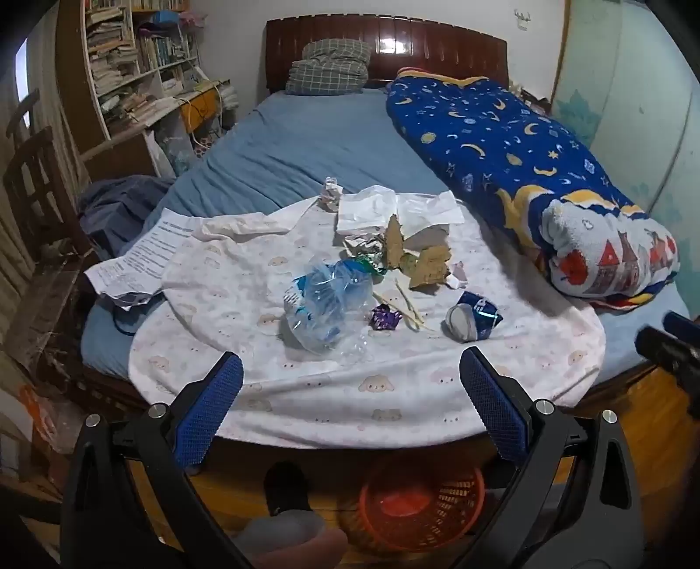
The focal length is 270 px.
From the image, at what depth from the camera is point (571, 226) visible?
0.991 ft

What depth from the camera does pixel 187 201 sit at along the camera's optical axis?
1.911 feet

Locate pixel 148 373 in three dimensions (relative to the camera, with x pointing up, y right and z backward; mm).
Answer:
(-127, -285, -289)

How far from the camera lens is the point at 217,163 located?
0.74 meters

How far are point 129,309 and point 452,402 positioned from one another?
0.55m

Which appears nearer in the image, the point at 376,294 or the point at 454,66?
the point at 376,294

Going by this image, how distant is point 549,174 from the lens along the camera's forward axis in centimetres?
53.7

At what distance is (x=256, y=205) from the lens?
0.59m

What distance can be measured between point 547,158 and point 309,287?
791 mm

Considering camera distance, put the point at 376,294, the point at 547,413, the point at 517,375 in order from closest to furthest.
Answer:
the point at 547,413 → the point at 517,375 → the point at 376,294

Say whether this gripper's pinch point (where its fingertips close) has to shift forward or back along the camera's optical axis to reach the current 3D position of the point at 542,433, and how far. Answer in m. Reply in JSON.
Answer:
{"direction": "back", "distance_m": 0.075}

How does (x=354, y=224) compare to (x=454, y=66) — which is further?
(x=454, y=66)

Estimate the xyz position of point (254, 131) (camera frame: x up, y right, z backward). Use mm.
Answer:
(633, -394, -946)

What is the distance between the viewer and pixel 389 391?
0.28m

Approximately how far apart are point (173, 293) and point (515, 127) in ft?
3.89

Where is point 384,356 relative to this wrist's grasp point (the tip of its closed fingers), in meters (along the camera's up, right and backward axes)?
(-0.051, 0.042, -0.181)

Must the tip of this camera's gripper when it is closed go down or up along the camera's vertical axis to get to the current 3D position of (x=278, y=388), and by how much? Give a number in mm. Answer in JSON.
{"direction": "down", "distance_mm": 83}

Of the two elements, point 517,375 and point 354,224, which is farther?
point 354,224

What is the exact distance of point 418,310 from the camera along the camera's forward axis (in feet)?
1.32

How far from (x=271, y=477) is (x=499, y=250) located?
0.81 metres

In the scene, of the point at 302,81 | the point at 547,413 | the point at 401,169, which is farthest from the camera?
the point at 302,81

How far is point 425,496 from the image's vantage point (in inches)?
21.48

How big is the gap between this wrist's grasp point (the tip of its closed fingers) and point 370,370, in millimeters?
171

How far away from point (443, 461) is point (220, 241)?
2.503 ft

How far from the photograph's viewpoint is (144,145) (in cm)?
82.4

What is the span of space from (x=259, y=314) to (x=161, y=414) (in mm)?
337

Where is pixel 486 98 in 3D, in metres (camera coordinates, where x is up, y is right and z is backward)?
(0.974, 0.724, -1.040)
